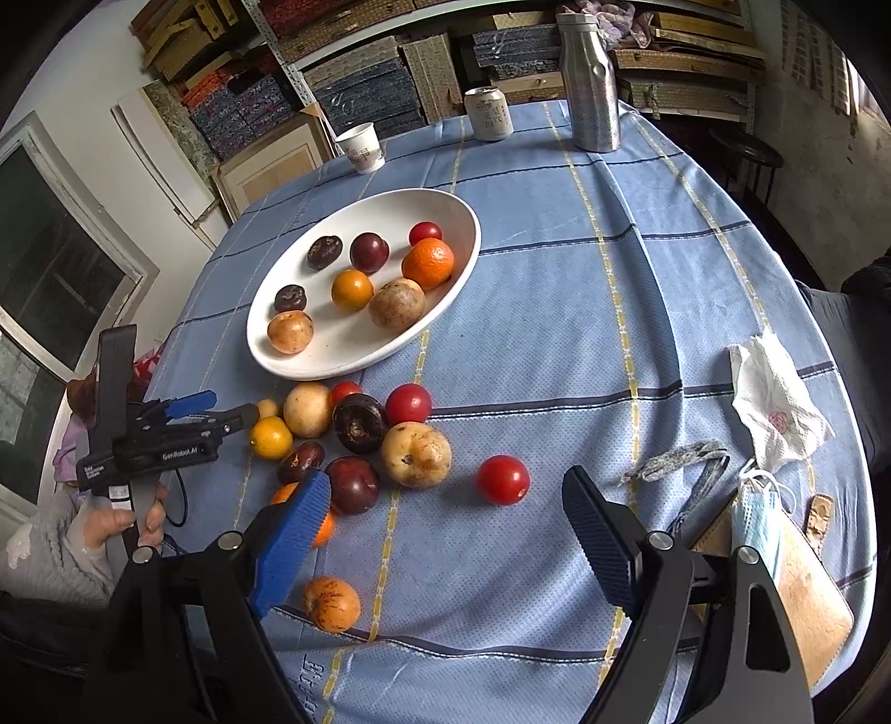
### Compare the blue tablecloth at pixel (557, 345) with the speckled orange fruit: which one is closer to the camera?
The speckled orange fruit.

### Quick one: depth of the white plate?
12.6 inches.

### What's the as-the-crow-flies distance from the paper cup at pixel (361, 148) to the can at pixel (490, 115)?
8.7 inches.

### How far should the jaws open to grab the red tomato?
1.2 inches.

